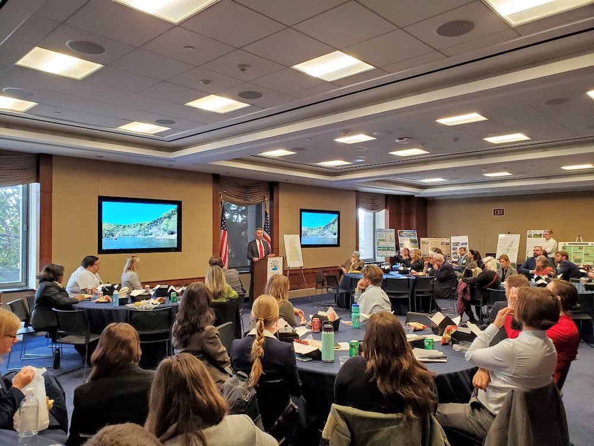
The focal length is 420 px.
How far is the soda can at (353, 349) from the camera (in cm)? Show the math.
Edges: (353, 340), (354, 356)
True size ≈ 11.5 cm
Size in the image = √((354 − 353)² + (356 − 340)²) = 16 px
Depth = focal length × true size / size in the image = 420 × 11.5 / 16 = 301.9 cm
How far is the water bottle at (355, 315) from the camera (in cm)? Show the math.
Edges: (355, 302), (356, 328)
True size ≈ 24.0 cm
Size in the image = √((356 − 355)² + (328 − 302)²) = 26 px
Depth = focal length × true size / size in the image = 420 × 24.0 / 26 = 387.7 cm
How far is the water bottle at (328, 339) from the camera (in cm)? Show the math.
Edges: (328, 320), (327, 362)
True size ≈ 29.2 cm
Size in the image = √((328 − 327)² + (362 − 320)²) = 42 px
Depth = focal length × true size / size in the image = 420 × 29.2 / 42 = 292.0 cm
